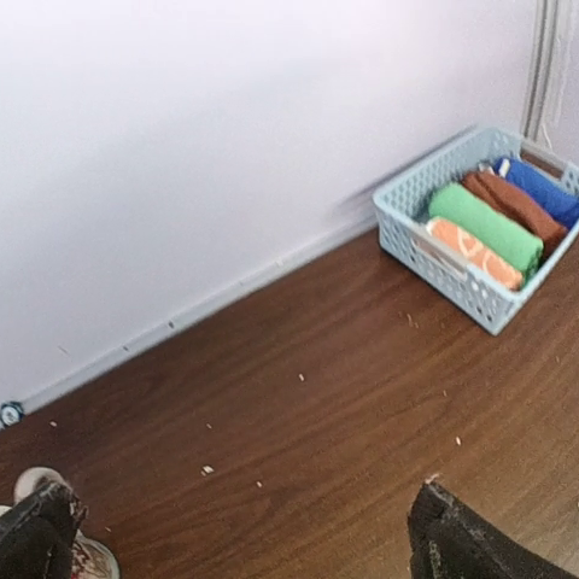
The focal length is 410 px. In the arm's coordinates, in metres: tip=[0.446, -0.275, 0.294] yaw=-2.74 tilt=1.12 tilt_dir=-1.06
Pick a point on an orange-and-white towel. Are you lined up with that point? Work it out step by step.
Orange-and-white towel: pixel (460, 240)
Going straight down, the gripper lands at: (313, 558)
Error right in the image ≈ 0.200 m
Error up in the image ≈ 0.288 m
Image right, in the arm's axes = (cos(yaw), sin(yaw)) = (cos(-2.74), sin(-2.74)) = (-0.920, -0.391)
Image up, in the arm's axes = (-sin(yaw), cos(yaw)) = (0.391, -0.920)
Move = error right × image right + error up × image up = 0.200 × (-0.920, -0.391) + 0.288 × (0.391, -0.920) = (-0.071, -0.343) m
Target = tip + move = (0.446, -0.275) + (-0.071, -0.343) = (0.375, -0.618) m
Length of the move = √((-0.071)² + (-0.343)²) = 0.350 m
Lined up (within 0.02 m)? 0.350 ≥ 0.02, so no
